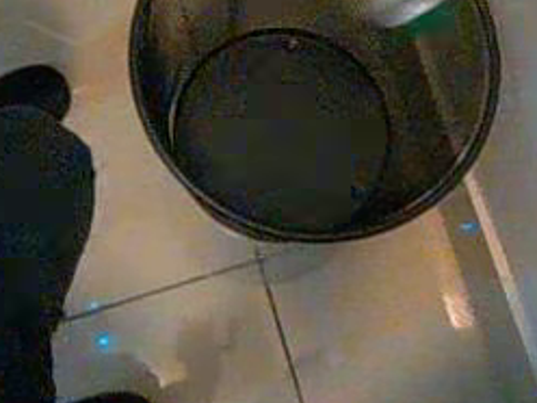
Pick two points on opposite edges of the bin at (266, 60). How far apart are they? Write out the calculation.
Physical size ≈ 26.7 cm
Edge pixels: (133, 16), (489, 135)
Apparent size = sqrt((489 - 133)^2 + (135 - 16)^2) = 375 px
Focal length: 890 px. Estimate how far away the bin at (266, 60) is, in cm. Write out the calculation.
Distance from the camera = focal length * physical size / apparent size = 890 * 26.7 / 375 = 63.4 cm
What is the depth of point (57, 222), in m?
0.091
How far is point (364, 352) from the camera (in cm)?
74.3
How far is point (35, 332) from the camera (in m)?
0.081
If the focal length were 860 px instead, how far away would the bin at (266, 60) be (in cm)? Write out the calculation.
Distance from the camera = focal length * physical size / apparent size = 860 * 26.7 / 375 = 61.2 cm
